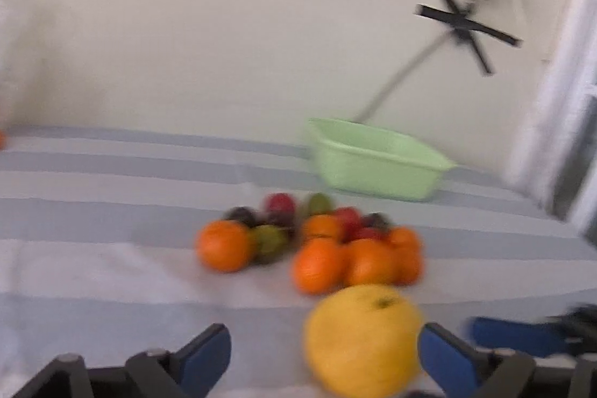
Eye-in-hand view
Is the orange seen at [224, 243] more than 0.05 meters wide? No.
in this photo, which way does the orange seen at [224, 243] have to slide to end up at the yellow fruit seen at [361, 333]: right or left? Right.
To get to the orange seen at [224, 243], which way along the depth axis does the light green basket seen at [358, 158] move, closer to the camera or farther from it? Closer.
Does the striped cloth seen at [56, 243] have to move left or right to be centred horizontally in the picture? Right.
